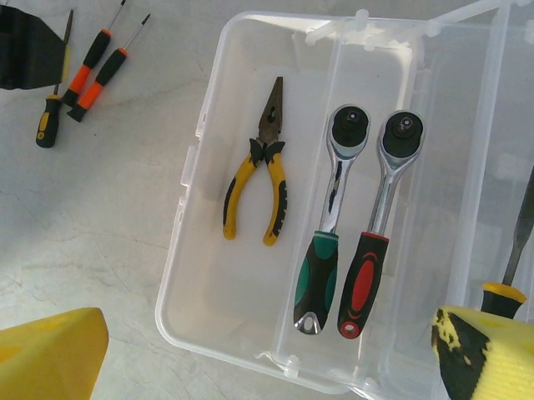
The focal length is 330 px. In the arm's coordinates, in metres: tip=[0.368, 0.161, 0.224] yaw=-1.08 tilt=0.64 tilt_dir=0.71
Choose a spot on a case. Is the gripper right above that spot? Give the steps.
Case: pixel (225, 283)
Spot straight below the gripper: (297, 286)
Error right in the image ~ -0.073 m
Error up in the image ~ -0.005 m
Image right, in the arm's axes = (cos(yaw), sin(yaw)) = (cos(-1.08), sin(-1.08)) = (0.471, -0.882)
Image up, in the arm's axes = (-sin(yaw), cos(yaw)) = (0.882, 0.471)
Move = error right * image right + error up * image up = -0.073 * (0.471, -0.882) + (-0.005) * (0.882, 0.471) = (-0.039, 0.062) m
New position = tip + move = (0.368, 0.161) + (-0.039, 0.062) = (0.329, 0.223) m
Length of the move = sqrt((-0.039)**2 + 0.062**2) = 0.073 m
Lined up (within 0.02 m)? 0.073 >= 0.02, so no
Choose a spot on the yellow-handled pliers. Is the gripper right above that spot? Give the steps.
Yellow-handled pliers: pixel (251, 169)
Spot straight below the gripper: (297, 286)
Error right in the image ~ -0.046 m
Error up in the image ~ 0.099 m
Image right, in the arm's axes = (cos(yaw), sin(yaw)) = (cos(-1.08), sin(-1.08)) = (0.471, -0.882)
Image up, in the arm's axes = (-sin(yaw), cos(yaw)) = (0.882, 0.471)
Move = error right * image right + error up * image up = -0.046 * (0.471, -0.882) + 0.099 * (0.882, 0.471) = (0.066, 0.087) m
New position = tip + move = (0.368, 0.161) + (0.066, 0.087) = (0.434, 0.248) m
Length of the move = sqrt(0.066**2 + 0.087**2) = 0.109 m
Lined up (within 0.02 m)? 0.109 >= 0.02, so no
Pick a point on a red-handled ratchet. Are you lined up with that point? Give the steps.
Red-handled ratchet: pixel (367, 258)
Spot straight below the gripper: (297, 286)
Error right in the image ~ 0.043 m
Error up in the image ~ 0.018 m
Image right, in the arm's axes = (cos(yaw), sin(yaw)) = (cos(-1.08), sin(-1.08)) = (0.471, -0.882)
Image up, in the arm's axes = (-sin(yaw), cos(yaw)) = (0.882, 0.471)
Move = error right * image right + error up * image up = 0.043 * (0.471, -0.882) + 0.018 * (0.882, 0.471) = (0.036, -0.029) m
New position = tip + move = (0.368, 0.161) + (0.036, -0.029) = (0.404, 0.132) m
Length of the move = sqrt(0.036**2 + (-0.029)**2) = 0.046 m
Lined up (within 0.02 m)? 0.046 >= 0.02, so no
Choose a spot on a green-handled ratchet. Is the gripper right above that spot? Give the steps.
Green-handled ratchet: pixel (321, 250)
Spot straight below the gripper: (297, 286)
Error right in the image ~ 0.016 m
Error up in the image ~ 0.023 m
Image right, in the arm's axes = (cos(yaw), sin(yaw)) = (cos(-1.08), sin(-1.08)) = (0.471, -0.882)
Image up, in the arm's axes = (-sin(yaw), cos(yaw)) = (0.882, 0.471)
Move = error right * image right + error up * image up = 0.016 * (0.471, -0.882) + 0.023 * (0.882, 0.471) = (0.028, -0.003) m
New position = tip + move = (0.368, 0.161) + (0.028, -0.003) = (0.396, 0.158) m
Length of the move = sqrt(0.028**2 + (-0.003)**2) = 0.028 m
Lined up (within 0.02 m)? 0.028 >= 0.02, so no
